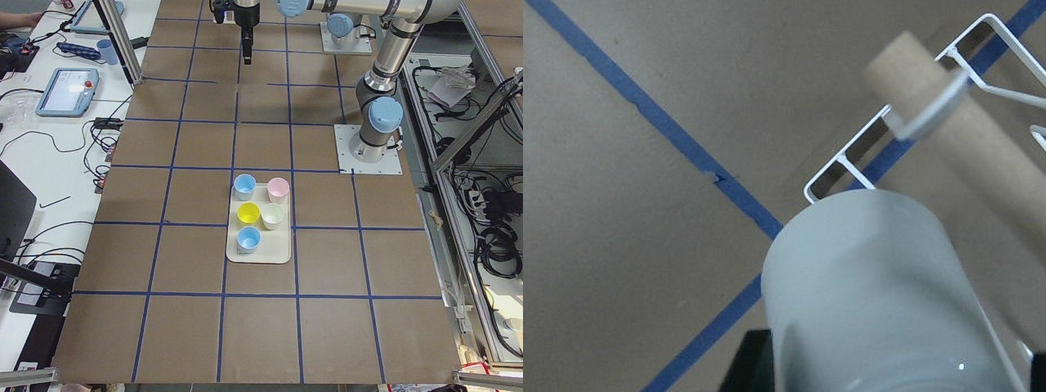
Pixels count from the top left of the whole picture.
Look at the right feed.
[INFO] gripper line-up move for the IKEA cup at (870, 282): 0.9 cm to the left, 2.4 cm up.
